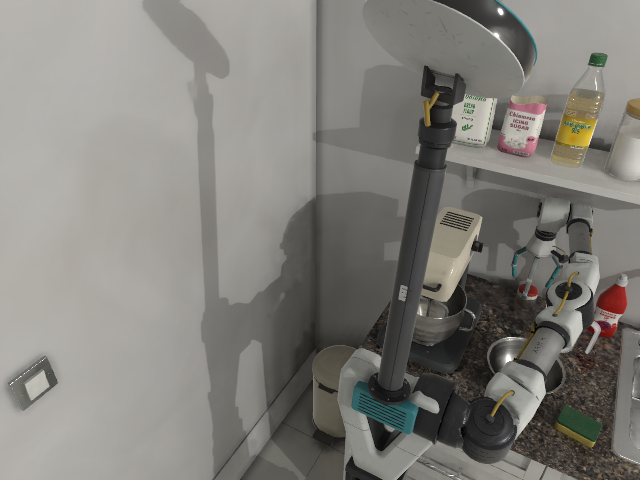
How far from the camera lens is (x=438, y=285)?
4.303ft

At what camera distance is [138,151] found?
1.13m

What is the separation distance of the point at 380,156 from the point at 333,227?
398 mm

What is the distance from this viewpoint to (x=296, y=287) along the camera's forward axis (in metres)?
2.09

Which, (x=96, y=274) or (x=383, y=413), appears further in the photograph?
(x=96, y=274)

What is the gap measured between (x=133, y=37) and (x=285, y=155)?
2.408 feet

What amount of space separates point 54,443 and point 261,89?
1.06m

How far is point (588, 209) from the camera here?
140.4 centimetres

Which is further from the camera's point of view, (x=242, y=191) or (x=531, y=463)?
(x=242, y=191)

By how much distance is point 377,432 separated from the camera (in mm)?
1159

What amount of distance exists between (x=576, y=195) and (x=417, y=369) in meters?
0.70

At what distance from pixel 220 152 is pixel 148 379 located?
66.1 centimetres

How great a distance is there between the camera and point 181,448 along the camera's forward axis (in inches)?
65.21

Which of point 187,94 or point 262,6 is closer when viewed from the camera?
point 187,94

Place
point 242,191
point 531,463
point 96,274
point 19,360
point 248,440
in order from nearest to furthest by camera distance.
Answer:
point 19,360
point 96,274
point 531,463
point 242,191
point 248,440

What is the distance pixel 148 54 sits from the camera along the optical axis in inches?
42.41

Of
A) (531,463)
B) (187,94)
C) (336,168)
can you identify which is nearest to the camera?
(187,94)

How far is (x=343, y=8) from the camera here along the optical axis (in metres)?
1.57

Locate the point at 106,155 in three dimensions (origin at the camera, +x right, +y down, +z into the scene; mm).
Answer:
(-448, -177, 1057)

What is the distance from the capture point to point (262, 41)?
1.41 meters

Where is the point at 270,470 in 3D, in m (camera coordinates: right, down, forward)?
(-0.213, 0.990, 2.160)

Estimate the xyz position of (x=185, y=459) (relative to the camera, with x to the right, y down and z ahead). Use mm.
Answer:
(-454, 741, 1699)

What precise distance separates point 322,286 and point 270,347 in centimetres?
37.4
